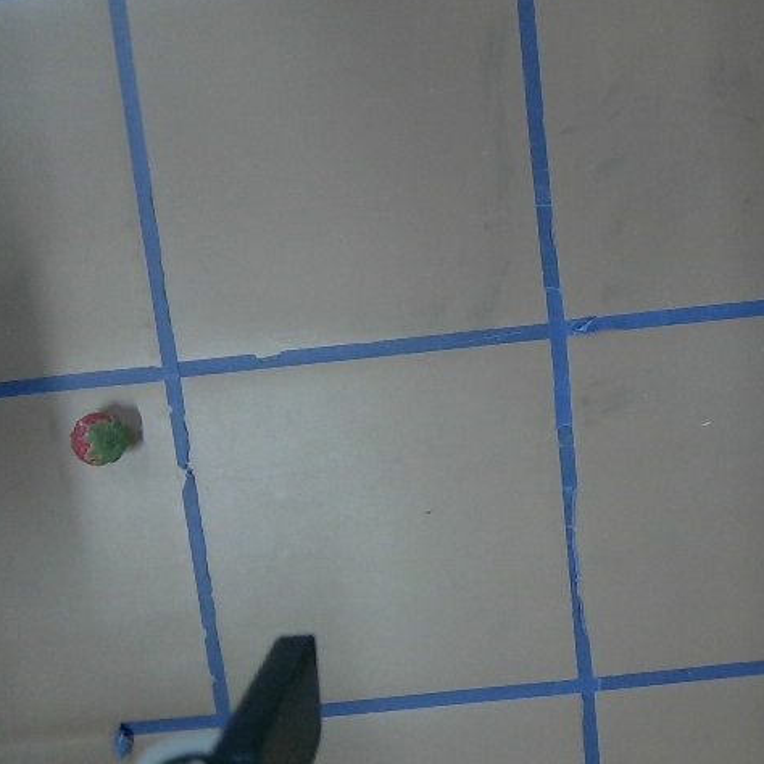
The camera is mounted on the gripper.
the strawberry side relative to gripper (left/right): left
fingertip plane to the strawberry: 288 mm
